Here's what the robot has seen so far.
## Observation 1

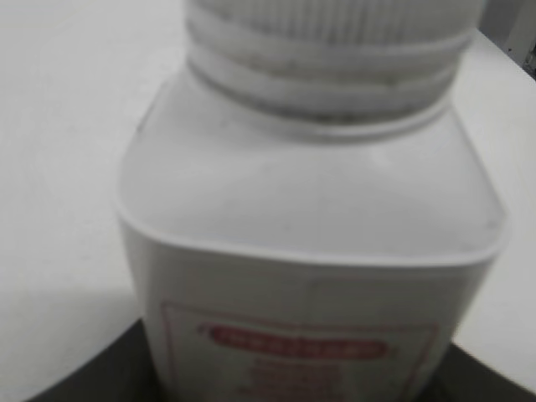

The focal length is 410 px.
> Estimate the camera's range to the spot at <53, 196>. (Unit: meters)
From where the picture was taken, the spot at <53, 196> is about 0.19 metres away.
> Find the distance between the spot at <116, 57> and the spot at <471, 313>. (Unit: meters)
Straight-line distance, the spot at <116, 57> to the spot at <471, 313>: 0.26 metres.
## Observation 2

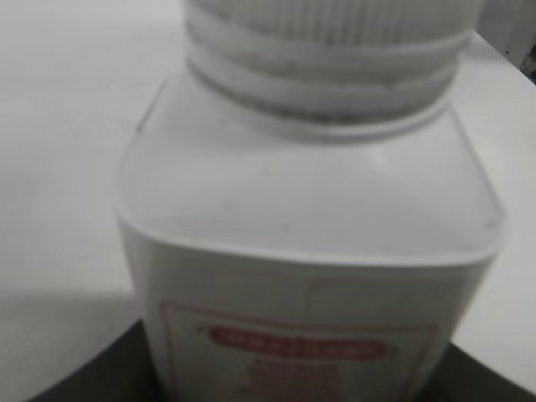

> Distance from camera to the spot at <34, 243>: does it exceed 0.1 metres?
yes
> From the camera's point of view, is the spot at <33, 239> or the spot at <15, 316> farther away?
Measured from the camera, the farther of the spot at <15, 316> and the spot at <33, 239> is the spot at <33, 239>.
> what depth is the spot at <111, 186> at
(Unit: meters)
The camera sees the spot at <111, 186> at a depth of 0.19 metres.
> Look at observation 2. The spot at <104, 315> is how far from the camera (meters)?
In camera coordinates, the spot at <104, 315> has a depth of 0.15 metres.
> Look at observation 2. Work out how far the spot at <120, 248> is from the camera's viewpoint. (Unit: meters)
The spot at <120, 248> is at a depth of 0.17 metres.
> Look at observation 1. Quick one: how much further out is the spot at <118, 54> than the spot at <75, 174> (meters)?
Measured from the camera, the spot at <118, 54> sits behind the spot at <75, 174> by 0.09 metres.
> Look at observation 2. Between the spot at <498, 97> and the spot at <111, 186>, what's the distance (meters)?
The distance separating the spot at <498, 97> and the spot at <111, 186> is roughly 0.25 metres.
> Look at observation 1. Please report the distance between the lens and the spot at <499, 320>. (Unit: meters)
From where the picture was taken, the spot at <499, 320> is about 0.15 metres away.
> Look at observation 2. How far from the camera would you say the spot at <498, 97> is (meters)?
From where the picture was taken, the spot at <498, 97> is about 0.28 metres away.
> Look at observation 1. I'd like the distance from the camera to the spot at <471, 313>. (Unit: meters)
The camera sees the spot at <471, 313> at a depth of 0.15 metres.
